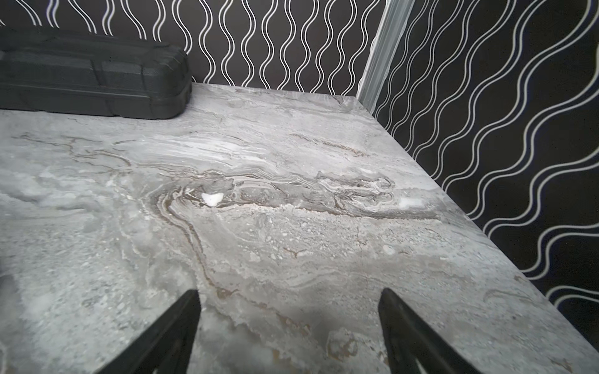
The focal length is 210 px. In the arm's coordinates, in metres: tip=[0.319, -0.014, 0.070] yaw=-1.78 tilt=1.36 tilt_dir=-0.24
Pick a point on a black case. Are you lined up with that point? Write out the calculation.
Black case: at (65, 72)
Going straight down, the gripper lands at: (277, 346)
Offset right in the picture ≈ -0.267 m
Offset up in the picture ≈ 0.219 m
Picture right, in the arm's axes = (cos(yaw), sin(yaw)) = (cos(-1.78), sin(-1.78)) = (-0.208, -0.978)
Picture up, in the arm's axes = (-sin(yaw), cos(yaw)) = (0.978, -0.208)
Move = offset right * picture right + offset up * picture up = -0.267 * (-0.208, -0.978) + 0.219 * (0.978, -0.208) = (0.270, 0.216) m
Target = tip + move = (0.319, -0.014) + (0.270, 0.216) = (0.589, 0.202) m
Distance to move = sqrt(0.270^2 + 0.216^2) = 0.346 m
Lined up (within 0.02 m)? 0.346 >= 0.02, so no
